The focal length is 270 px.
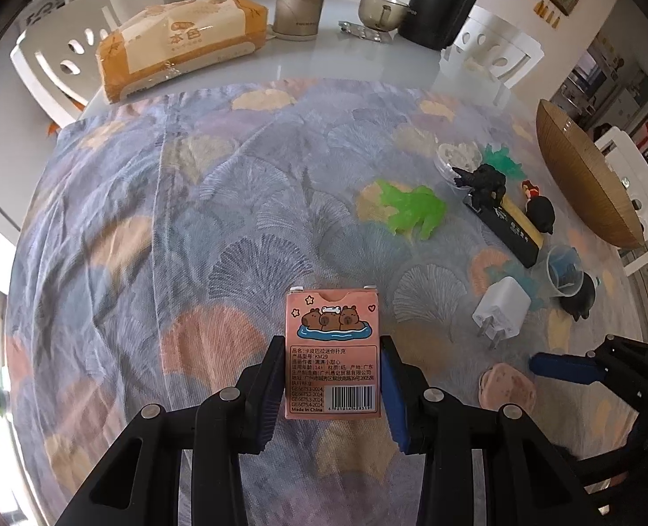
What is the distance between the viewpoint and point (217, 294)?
129 mm

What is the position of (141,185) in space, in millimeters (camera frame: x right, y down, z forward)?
(-122, -53, 147)

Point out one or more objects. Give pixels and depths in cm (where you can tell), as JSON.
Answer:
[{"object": "leaf-patterned cloth", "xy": [200, 209], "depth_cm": 14.7}, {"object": "metal flask", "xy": [296, 9]}, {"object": "glass bowl", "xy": [384, 9]}, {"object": "round glass-topped table", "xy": [355, 63]}]

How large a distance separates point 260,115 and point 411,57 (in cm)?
33.0

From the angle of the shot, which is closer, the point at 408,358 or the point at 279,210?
the point at 408,358

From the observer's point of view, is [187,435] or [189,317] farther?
[189,317]

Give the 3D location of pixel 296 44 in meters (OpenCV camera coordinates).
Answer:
(-0.041, -0.308, 0.287)

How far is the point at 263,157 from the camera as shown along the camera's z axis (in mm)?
172

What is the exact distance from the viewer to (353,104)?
0.22 metres

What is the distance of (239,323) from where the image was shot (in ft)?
0.41

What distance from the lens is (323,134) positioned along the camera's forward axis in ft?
0.63

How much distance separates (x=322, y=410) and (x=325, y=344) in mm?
28

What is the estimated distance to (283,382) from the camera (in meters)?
0.10

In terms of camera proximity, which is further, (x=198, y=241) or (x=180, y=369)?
(x=198, y=241)

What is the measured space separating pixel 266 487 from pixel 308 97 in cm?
28.4

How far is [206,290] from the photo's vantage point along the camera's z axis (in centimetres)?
12.9

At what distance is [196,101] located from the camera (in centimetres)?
19.3

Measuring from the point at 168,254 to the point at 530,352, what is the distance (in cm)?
24.6
